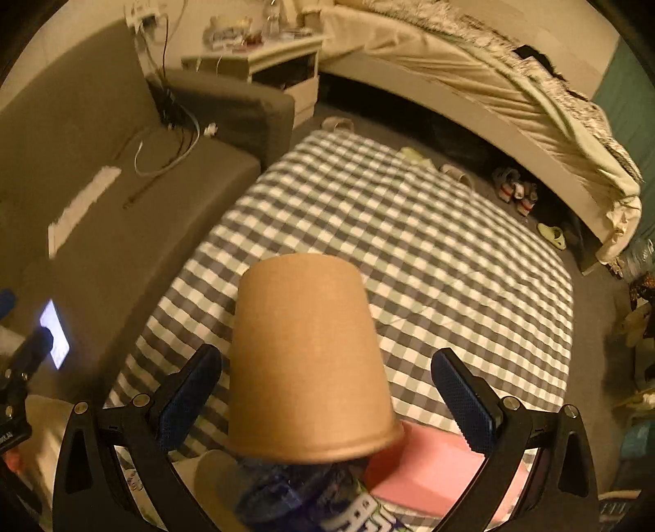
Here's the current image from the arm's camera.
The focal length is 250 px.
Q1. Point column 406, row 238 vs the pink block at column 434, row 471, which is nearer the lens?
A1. Going with the pink block at column 434, row 471.

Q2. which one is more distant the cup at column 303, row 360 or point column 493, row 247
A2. Point column 493, row 247 sits farther back.

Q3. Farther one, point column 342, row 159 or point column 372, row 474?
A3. That's point column 342, row 159.

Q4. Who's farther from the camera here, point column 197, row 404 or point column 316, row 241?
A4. Looks like point column 316, row 241.

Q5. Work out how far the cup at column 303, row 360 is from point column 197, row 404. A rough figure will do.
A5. Just about 5 centimetres.

